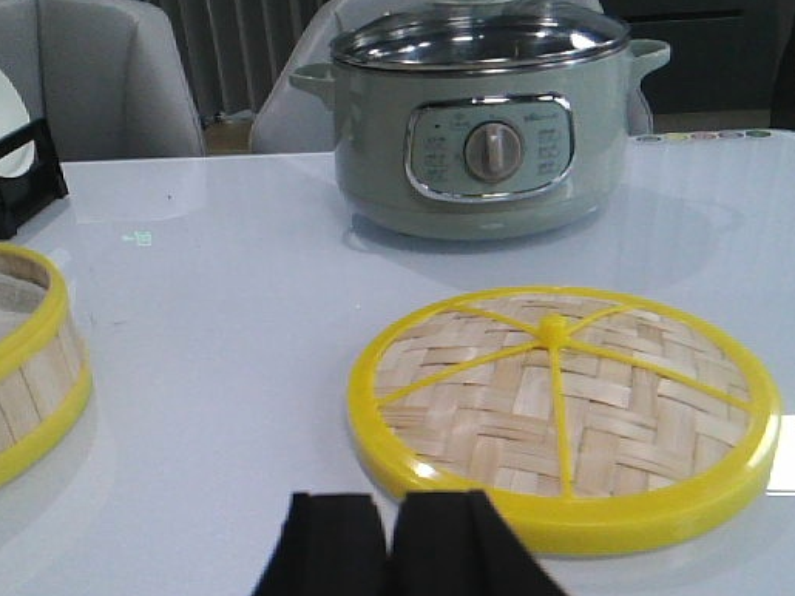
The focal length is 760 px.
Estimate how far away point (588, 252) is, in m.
0.581
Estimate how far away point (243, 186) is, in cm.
77.0
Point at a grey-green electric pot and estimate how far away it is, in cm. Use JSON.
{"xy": [476, 105], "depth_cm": 52.1}
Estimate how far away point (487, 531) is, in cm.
10.0
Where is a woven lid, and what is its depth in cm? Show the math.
Location: (613, 422)
Edges: (351, 409), (777, 431)
Span in the image = sqrt((777 - 351)**2 + (431 - 409)**2) = 427 px
Physical span ~ 20.1 cm
Distance from the camera = focal length * physical span / span in the image = 760 * 20.1 / 427 = 35.8 cm
